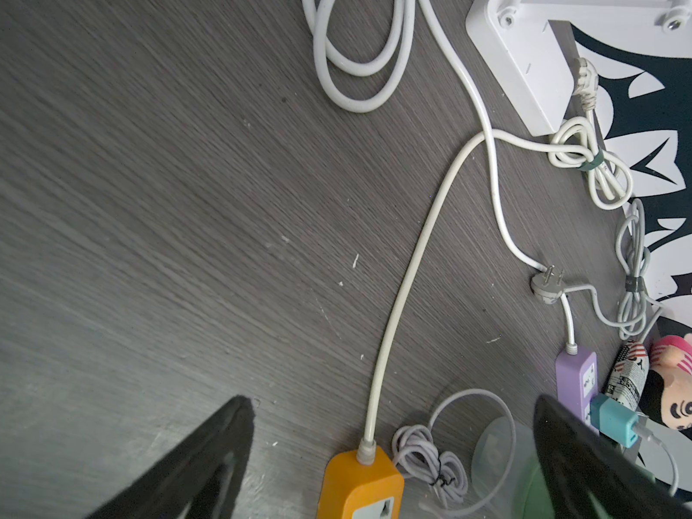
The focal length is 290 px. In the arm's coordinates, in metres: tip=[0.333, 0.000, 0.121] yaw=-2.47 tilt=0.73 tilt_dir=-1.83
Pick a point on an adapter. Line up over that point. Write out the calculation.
Adapter: pixel (362, 491)
Going straight down, the gripper lands at: (287, 328)
Error right in the image ≈ 0.038 m
Error up in the image ≈ -0.100 m
Image right, in the arm's axes = (cos(yaw), sin(yaw)) = (cos(-2.47), sin(-2.47)) = (-0.783, -0.622)
Image up, in the arm's axes = (-sin(yaw), cos(yaw)) = (0.622, -0.783)
Move = error right * image right + error up * image up = 0.038 * (-0.783, -0.622) + (-0.100) * (0.622, -0.783) = (-0.092, 0.055) m
Target = tip + move = (0.333, 0.000) + (-0.092, 0.055) = (0.241, 0.055) m
Length of the move = sqrt((-0.092)^2 + 0.055^2) = 0.107 m
Already lined up (within 0.02 m)? 0.107 >= 0.02, so no
